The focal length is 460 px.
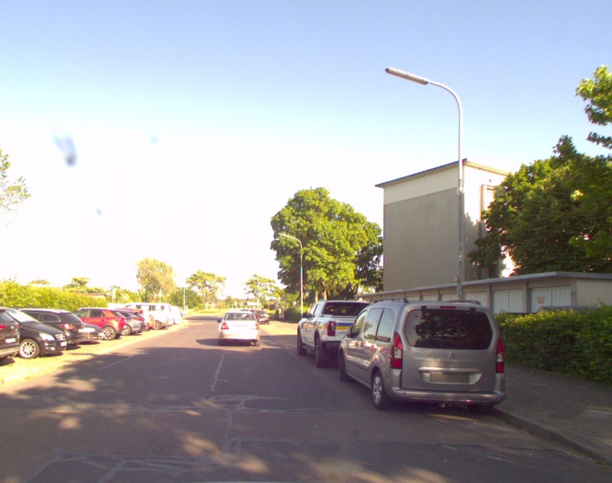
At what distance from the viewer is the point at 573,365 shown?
10640 millimetres

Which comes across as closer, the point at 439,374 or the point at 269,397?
the point at 439,374

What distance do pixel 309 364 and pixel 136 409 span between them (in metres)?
7.13

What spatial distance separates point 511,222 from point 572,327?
114 ft

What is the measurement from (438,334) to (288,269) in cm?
4218

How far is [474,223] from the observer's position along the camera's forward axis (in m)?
52.2

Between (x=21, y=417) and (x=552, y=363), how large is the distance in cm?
1085

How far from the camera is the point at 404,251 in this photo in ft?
187

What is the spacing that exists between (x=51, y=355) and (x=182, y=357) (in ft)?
14.5

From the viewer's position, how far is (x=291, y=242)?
48.1 m

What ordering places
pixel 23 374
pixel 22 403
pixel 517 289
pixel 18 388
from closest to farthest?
pixel 22 403, pixel 18 388, pixel 23 374, pixel 517 289

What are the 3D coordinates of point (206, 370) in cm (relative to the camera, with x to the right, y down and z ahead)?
(-248, 313, 1091)

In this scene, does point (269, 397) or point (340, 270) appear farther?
point (340, 270)

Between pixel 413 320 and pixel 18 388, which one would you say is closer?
pixel 413 320

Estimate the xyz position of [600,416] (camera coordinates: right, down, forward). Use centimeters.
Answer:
(394, 241, 690)

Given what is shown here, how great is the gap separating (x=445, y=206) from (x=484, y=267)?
990 centimetres

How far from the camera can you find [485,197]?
53.2m

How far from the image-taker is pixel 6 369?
1026 cm

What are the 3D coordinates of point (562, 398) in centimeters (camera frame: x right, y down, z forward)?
(413, 260, 824)

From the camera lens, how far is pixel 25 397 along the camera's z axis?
7.12m

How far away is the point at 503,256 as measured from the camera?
48051 mm

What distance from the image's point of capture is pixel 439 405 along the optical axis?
7132mm

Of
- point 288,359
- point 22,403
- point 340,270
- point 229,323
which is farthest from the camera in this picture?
point 340,270
